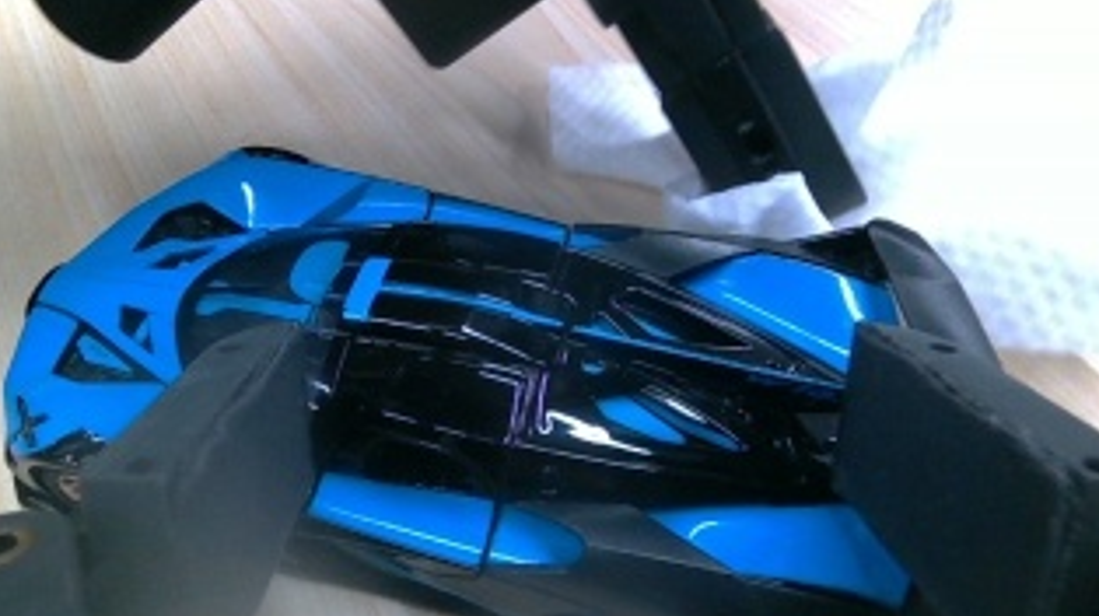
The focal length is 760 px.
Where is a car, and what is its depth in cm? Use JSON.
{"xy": [572, 404], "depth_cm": 10.0}
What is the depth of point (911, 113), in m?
0.14
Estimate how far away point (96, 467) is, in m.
0.06
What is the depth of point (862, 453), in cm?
8.4
